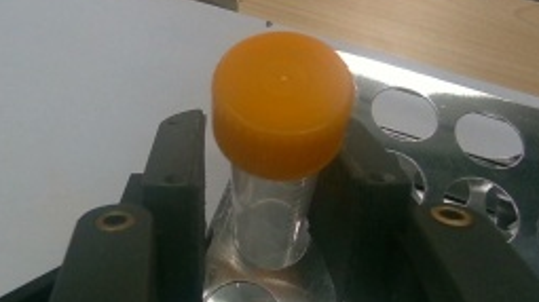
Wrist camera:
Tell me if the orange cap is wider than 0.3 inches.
Yes

